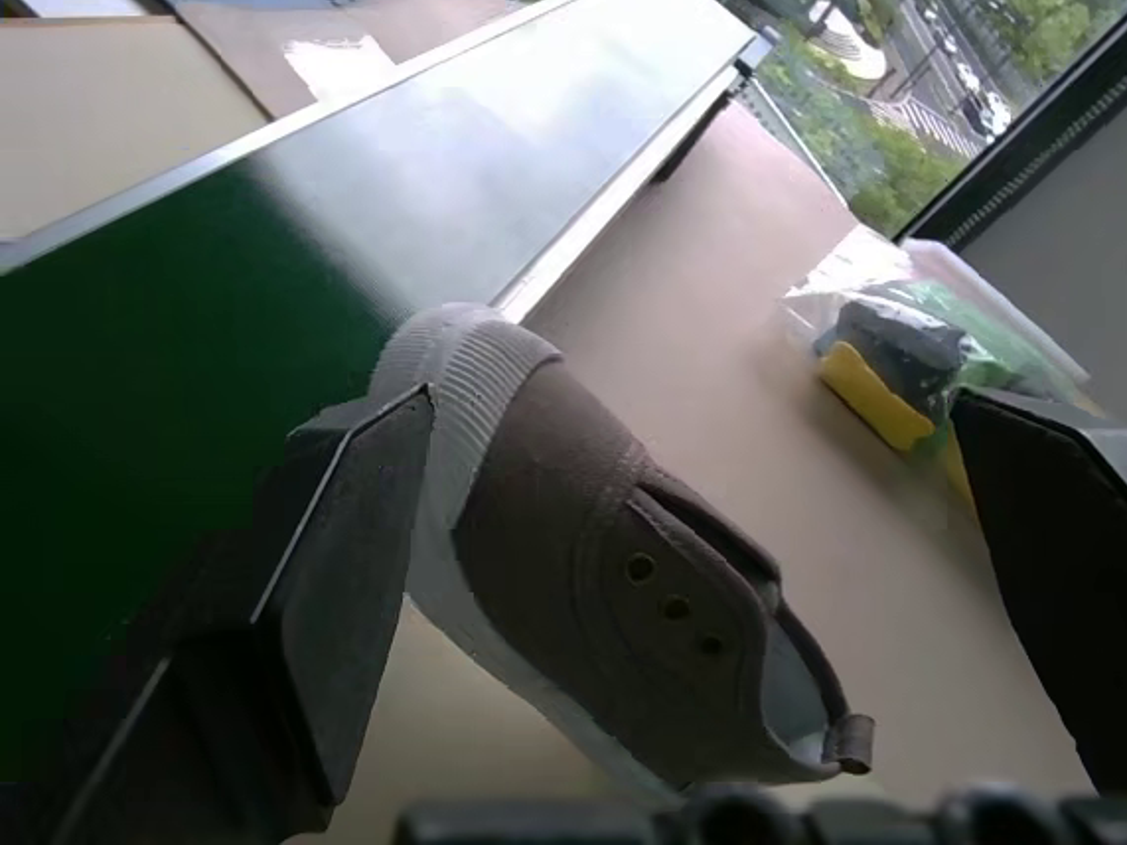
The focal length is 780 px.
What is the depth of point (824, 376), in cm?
43.2
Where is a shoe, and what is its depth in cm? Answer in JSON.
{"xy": [573, 567], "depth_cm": 13.6}
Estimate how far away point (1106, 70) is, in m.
0.730
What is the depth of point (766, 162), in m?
0.591
